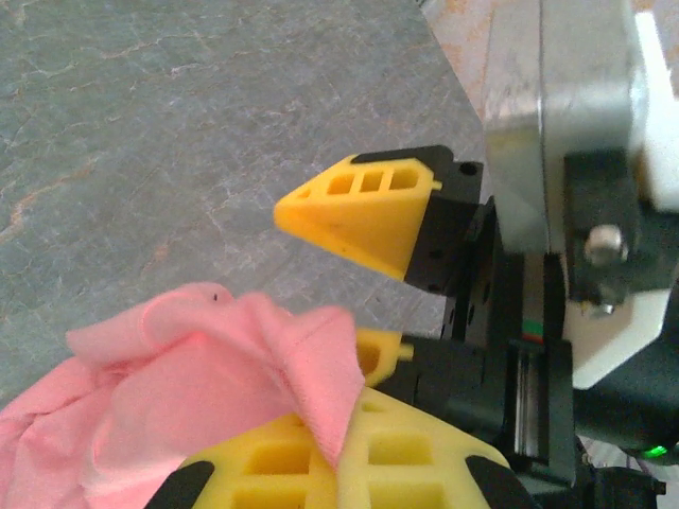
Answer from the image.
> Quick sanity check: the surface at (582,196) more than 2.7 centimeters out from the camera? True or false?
true
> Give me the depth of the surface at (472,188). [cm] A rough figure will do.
~14 centimeters
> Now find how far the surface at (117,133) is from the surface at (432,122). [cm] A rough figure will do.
~44 centimeters
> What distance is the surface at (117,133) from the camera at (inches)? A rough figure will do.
~16 inches
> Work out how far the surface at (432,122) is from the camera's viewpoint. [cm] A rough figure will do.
~64 centimeters
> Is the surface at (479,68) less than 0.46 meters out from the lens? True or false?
false
